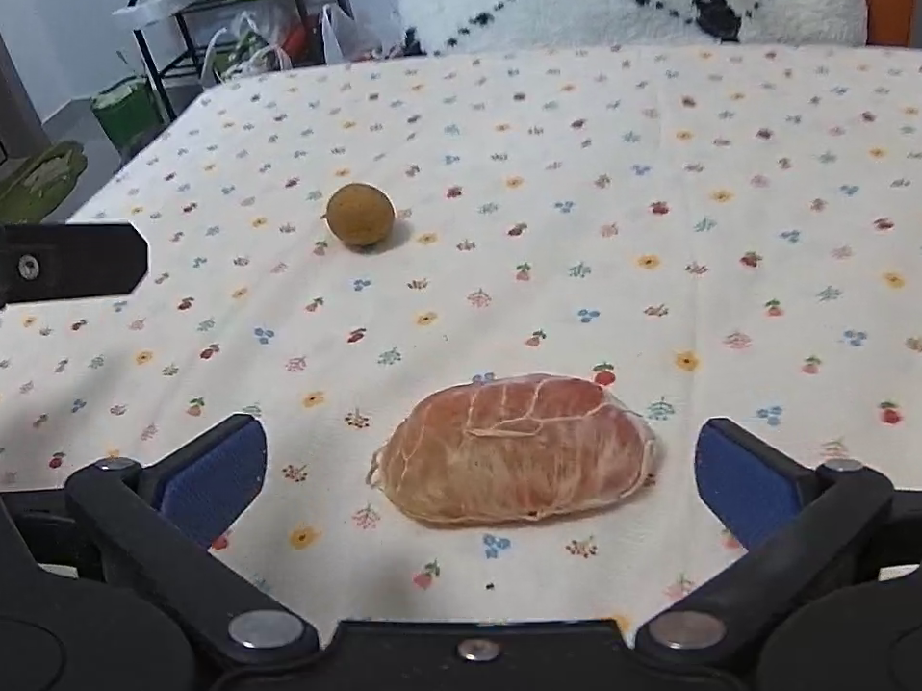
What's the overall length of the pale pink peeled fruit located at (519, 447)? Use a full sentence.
The overall length of the pale pink peeled fruit located at (519, 447) works out to 7.7 cm.
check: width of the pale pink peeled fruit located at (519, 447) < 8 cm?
yes
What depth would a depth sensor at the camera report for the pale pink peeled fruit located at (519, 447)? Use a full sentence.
Seen from the camera, the pale pink peeled fruit located at (519, 447) lies at a depth of 18.2 cm.
